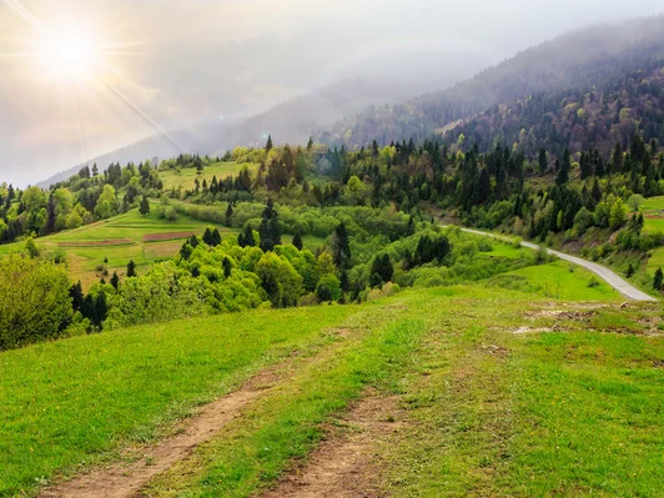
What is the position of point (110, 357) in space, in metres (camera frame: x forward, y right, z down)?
(26.41, -12.25, 6.03)

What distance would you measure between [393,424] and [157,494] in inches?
320

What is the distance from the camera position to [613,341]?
2537 cm

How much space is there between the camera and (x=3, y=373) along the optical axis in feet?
82.1

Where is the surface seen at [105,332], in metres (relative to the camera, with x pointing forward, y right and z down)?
(34.02, -16.14, 5.98)

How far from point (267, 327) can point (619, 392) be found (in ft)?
68.5

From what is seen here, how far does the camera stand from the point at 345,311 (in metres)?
37.1

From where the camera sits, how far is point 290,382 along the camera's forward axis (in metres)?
22.0

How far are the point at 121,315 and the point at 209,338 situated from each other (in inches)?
1903

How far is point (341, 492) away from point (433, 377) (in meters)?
9.28

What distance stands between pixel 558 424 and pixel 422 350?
1045cm

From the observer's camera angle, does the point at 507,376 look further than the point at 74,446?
Yes

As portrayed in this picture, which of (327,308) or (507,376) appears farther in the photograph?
(327,308)

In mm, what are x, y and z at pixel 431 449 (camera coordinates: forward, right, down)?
(14979, 3128, 6341)

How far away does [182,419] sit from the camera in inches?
769

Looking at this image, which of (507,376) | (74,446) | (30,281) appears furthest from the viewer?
(30,281)

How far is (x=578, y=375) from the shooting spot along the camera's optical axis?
2056 centimetres

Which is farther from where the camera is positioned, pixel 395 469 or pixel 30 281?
pixel 30 281

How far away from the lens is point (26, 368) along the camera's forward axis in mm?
25474

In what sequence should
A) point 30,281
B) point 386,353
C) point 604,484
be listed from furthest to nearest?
point 30,281, point 386,353, point 604,484

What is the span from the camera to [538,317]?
107 feet

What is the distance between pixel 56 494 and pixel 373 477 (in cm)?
973

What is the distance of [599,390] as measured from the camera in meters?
18.9
